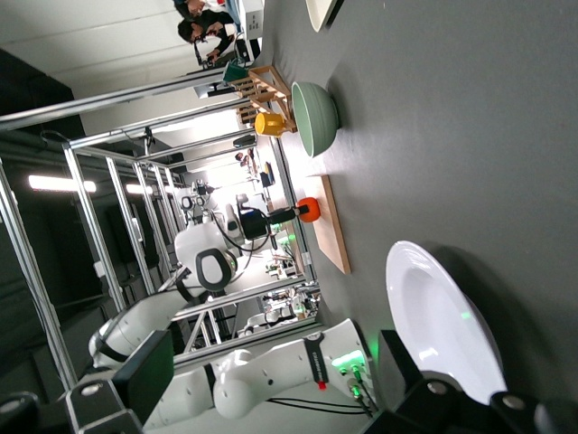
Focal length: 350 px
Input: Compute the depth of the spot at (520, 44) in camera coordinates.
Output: Depth: 19.8 centimetres.
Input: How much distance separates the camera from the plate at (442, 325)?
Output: 38.2 centimetres or so.
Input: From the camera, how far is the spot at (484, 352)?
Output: Its depth is about 25.5 centimetres.
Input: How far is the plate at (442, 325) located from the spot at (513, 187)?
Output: I'd say 20.5 centimetres.
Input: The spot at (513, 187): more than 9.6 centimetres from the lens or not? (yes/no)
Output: yes
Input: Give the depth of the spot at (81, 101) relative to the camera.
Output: Close to 140.2 centimetres.
